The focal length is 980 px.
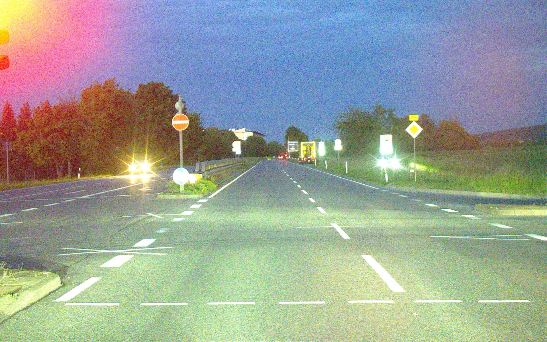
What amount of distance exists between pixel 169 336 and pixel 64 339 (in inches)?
34.2

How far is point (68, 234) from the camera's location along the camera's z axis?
63.7 feet

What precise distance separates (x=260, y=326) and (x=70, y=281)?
3.69 meters

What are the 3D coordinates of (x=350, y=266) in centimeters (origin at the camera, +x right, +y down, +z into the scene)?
(109, 135, 1348)

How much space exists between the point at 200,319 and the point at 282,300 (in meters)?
1.47

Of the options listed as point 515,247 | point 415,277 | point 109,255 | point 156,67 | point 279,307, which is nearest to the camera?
point 279,307

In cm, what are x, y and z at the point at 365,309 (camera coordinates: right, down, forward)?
(93, 139, 964)

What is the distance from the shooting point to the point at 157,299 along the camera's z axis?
1039 centimetres

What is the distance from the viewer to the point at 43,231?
67.3 feet

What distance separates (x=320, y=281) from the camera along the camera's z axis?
11.8 m

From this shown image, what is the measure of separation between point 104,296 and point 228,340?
2908 millimetres

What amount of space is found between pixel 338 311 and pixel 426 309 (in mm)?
928

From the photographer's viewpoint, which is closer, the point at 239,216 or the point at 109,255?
the point at 109,255

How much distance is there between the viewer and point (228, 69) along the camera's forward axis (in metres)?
35.0

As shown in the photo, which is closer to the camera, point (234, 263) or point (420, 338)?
point (420, 338)

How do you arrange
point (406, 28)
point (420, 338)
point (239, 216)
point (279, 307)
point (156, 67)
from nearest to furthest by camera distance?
1. point (420, 338)
2. point (279, 307)
3. point (239, 216)
4. point (156, 67)
5. point (406, 28)

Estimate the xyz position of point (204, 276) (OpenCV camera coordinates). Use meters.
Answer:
(-0.85, 1.37, 12.35)

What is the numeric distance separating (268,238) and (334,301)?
782cm

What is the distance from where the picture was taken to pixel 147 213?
26.0m

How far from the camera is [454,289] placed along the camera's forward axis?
11147 millimetres

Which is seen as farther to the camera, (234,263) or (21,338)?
(234,263)

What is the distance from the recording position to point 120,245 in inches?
651

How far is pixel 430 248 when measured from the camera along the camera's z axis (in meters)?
16.2
